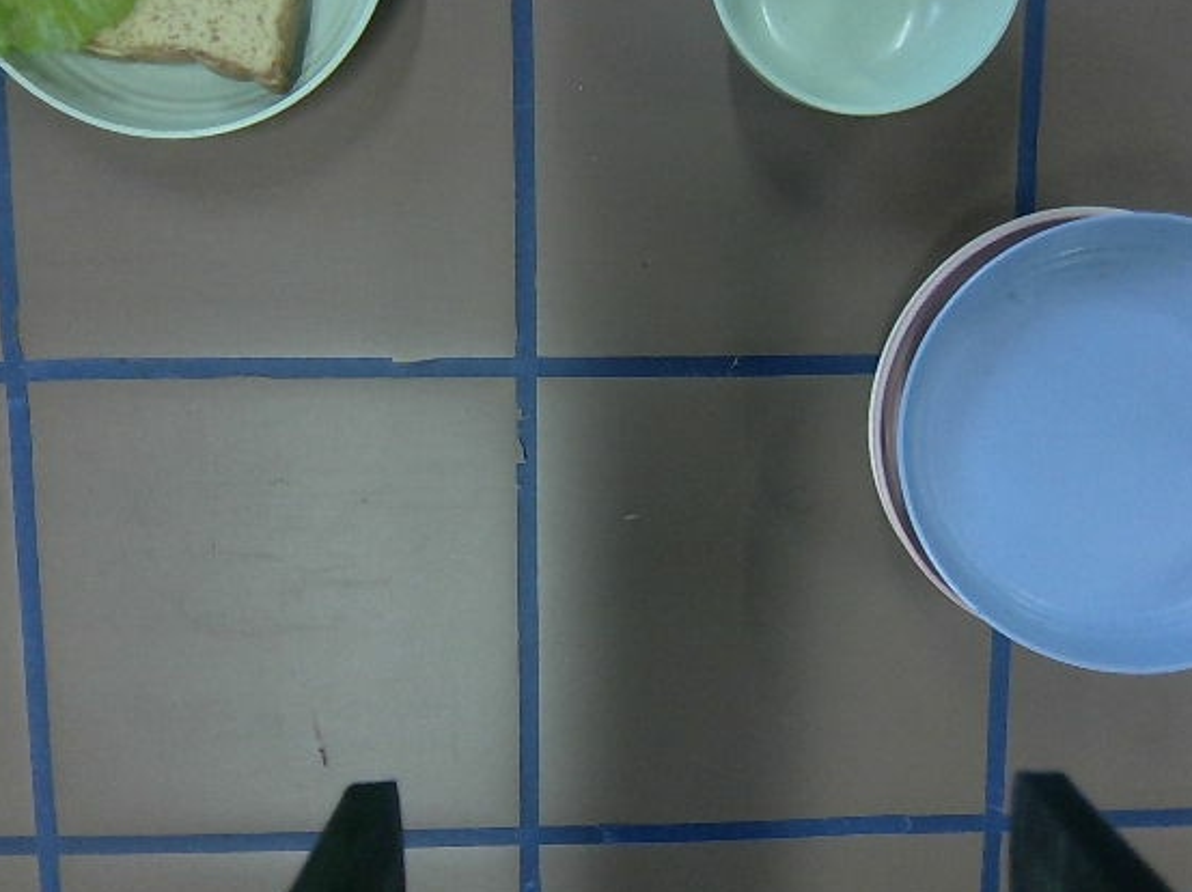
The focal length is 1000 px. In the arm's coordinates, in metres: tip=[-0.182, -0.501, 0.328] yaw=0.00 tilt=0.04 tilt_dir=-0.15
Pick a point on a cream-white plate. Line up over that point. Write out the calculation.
Cream-white plate: pixel (158, 102)
Going straight down, the gripper lands at: (620, 481)
Offset right in the picture ≈ -0.208 m
Offset up in the picture ≈ 0.181 m
Picture right, in the arm's axes = (cos(yaw), sin(yaw)) = (cos(0.00), sin(0.00)) = (1.000, 0.000)
Picture up, in the arm's axes = (-sin(yaw), cos(yaw)) = (0.000, 1.000)
Move = offset right * picture right + offset up * picture up = -0.208 * (1.000, 0.000) + 0.181 * (0.000, 1.000) = (-0.208, 0.181) m
Target = tip + move = (-0.182, -0.501) + (-0.208, 0.181) = (-0.390, -0.320) m
Distance to move = sqrt((-0.208)^2 + 0.181^2) = 0.276 m
Lined up before the move (within 0.02 m)? 0.276 >= 0.02, so no
